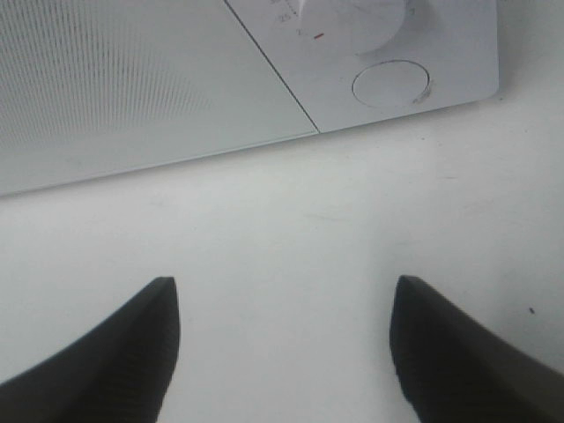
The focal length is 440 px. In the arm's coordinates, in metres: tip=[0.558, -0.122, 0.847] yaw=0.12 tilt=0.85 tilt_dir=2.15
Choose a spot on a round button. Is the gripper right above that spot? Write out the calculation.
Round button: at (391, 84)
Going straight down, the gripper lands at: (379, 333)
Error right in the picture: about 0.025 m
Error up in the picture: about 0.111 m
Picture right, in the arm's axes = (cos(yaw), sin(yaw)) = (cos(0.12), sin(0.12)) = (0.993, 0.120)
Picture up, in the arm's axes = (-sin(yaw), cos(yaw)) = (-0.120, 0.993)
Move = error right * picture right + error up * picture up = 0.025 * (0.993, 0.120) + 0.111 * (-0.120, 0.993) = (0.012, 0.113) m
Target = tip + move = (0.558, -0.122) + (0.012, 0.113) = (0.570, -0.009) m
Length of the move = sqrt(0.012^2 + 0.113^2) = 0.114 m
Lined up (within 0.02 m)? 0.114 >= 0.02, so no
